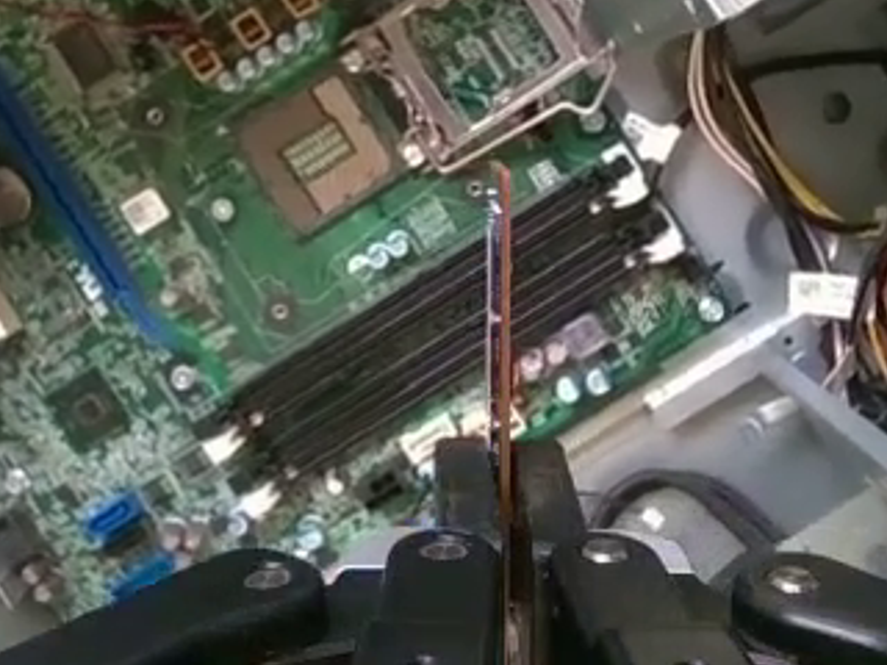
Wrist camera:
How wide must the gripper open to fit around the square processor socket at (320, 151)? Give it in centimeters. Round it.
Answer: 4
Along the viewing direction, how far away is the square processor socket at (320, 151)? Give it in centimeters. Round it.
Answer: 35
